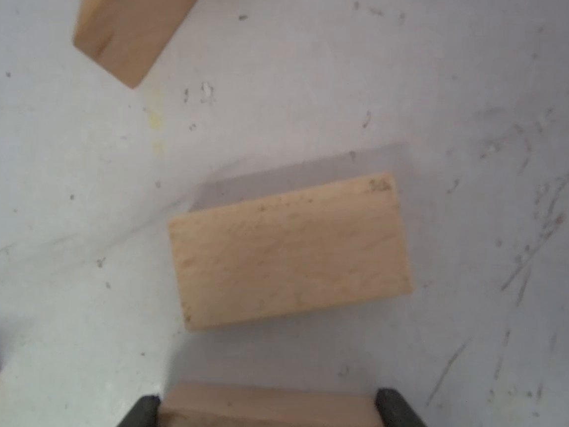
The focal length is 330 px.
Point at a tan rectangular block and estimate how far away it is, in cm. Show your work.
Position in the image: (308, 249)
Endpoints: (175, 272), (403, 231)
Span in the image = √((403 - 175)² + (272 - 231)²) = 232 px
Real span ≈ 5.9 cm
Distance = focal length × real span / span in the image = 330 × 5.9 / 232 = 8.4 cm
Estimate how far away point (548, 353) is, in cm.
9.4
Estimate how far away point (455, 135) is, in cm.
9.5
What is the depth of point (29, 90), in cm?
10.5
